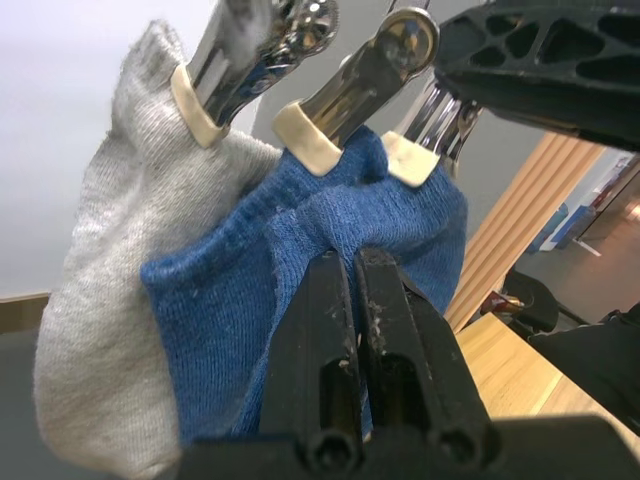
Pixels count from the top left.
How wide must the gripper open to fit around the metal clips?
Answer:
Looks like 1.5 cm.
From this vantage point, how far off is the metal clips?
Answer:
Looks like 10.8 cm.
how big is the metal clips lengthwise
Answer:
Best guess, 3.9 cm.
